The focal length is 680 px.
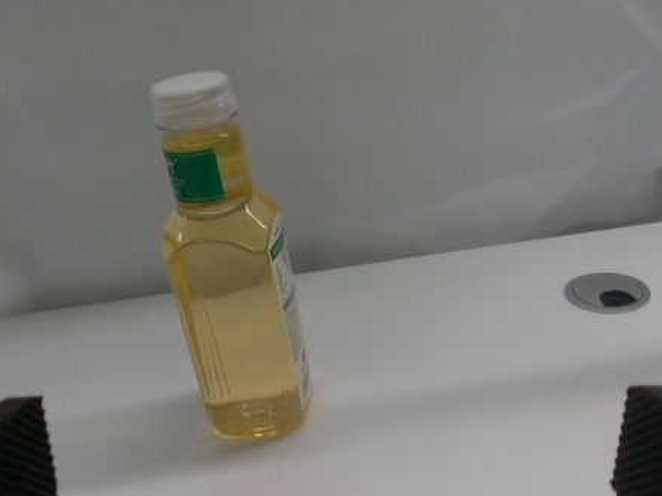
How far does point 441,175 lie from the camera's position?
1.928 ft

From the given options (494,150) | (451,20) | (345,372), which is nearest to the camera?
(345,372)

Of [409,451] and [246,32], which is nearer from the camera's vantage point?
[409,451]

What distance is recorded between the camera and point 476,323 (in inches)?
18.90

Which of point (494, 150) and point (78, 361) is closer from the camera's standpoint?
point (78, 361)

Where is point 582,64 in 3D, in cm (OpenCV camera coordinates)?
(20.1, -14.7, 56.4)

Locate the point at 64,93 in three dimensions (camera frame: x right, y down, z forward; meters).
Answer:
(-0.202, -0.118, 0.517)

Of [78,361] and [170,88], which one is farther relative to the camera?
[78,361]

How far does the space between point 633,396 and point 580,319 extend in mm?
376

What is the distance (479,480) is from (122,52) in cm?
38.5

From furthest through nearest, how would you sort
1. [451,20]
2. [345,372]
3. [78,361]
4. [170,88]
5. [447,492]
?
[451,20] > [78,361] > [345,372] > [447,492] > [170,88]

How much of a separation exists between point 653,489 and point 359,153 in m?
0.475

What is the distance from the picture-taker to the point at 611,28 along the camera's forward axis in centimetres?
55.5

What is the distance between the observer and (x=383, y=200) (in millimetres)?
590

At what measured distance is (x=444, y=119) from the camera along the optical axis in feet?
1.858

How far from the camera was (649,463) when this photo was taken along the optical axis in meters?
0.111

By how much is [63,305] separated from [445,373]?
349mm

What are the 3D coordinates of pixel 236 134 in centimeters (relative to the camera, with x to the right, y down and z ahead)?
(-4.5, -5.4, 32.5)

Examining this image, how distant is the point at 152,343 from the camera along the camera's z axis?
510mm

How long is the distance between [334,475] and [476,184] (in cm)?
31.8

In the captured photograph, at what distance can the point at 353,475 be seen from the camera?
0.359 meters

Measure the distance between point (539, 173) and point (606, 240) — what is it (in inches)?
3.09

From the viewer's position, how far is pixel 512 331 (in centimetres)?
46.6
